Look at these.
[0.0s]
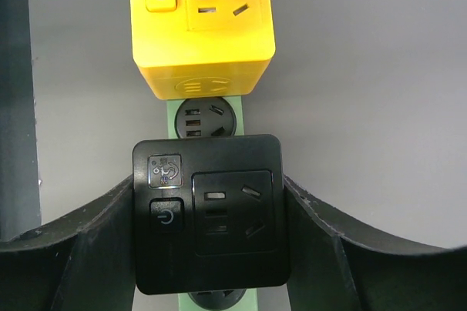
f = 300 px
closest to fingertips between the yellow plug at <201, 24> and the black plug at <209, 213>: black plug
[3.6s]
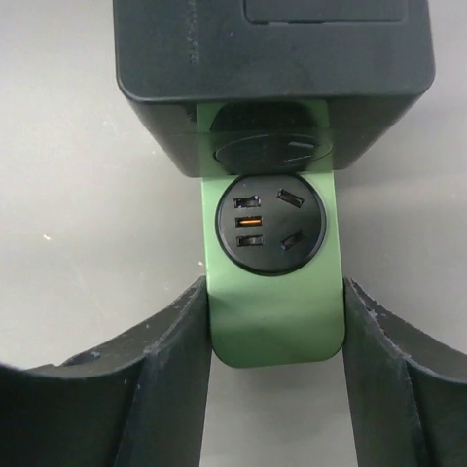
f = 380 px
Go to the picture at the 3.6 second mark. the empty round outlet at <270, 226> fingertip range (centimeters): 3.4
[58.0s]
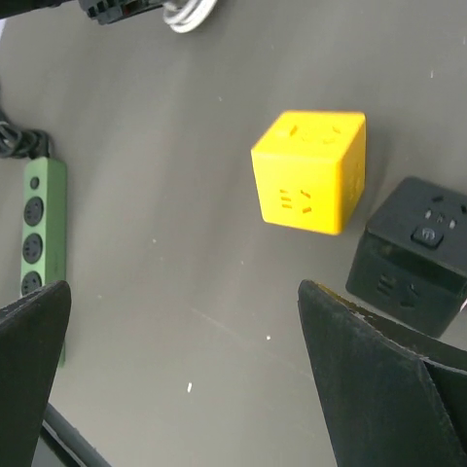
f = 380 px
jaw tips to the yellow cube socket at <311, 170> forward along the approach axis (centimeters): 10.1
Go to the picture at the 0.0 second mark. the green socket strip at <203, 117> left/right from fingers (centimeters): 0.6 to the left
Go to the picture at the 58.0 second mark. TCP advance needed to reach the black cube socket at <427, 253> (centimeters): 3.5
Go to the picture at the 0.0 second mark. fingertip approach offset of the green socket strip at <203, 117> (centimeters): 4.2
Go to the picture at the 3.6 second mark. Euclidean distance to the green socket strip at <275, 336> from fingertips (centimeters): 2.6
